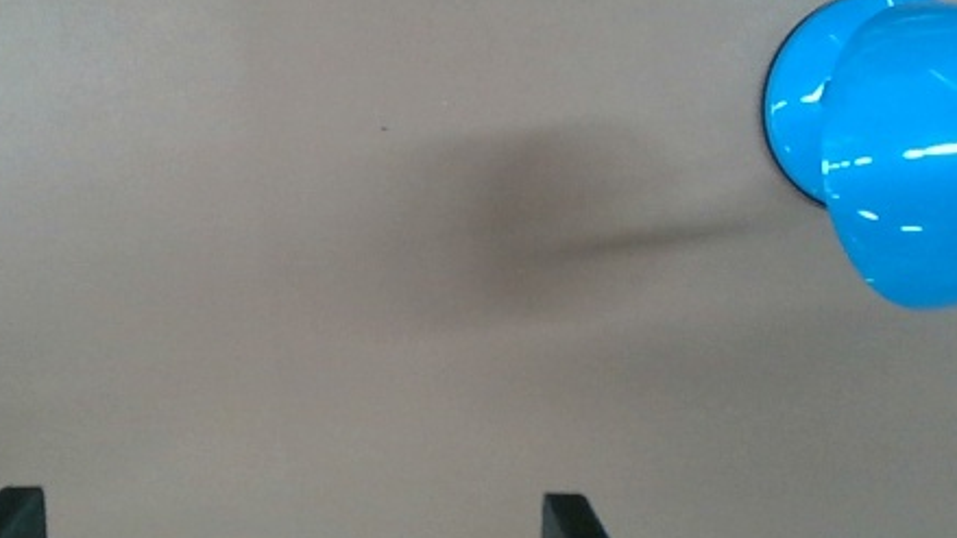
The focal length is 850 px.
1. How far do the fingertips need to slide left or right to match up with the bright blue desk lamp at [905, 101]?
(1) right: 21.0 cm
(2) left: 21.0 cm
(1)
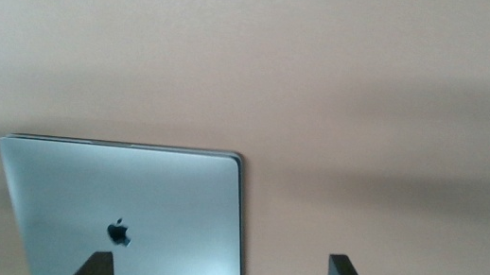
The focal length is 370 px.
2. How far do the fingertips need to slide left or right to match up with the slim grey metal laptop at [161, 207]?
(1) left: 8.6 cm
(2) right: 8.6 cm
(1)
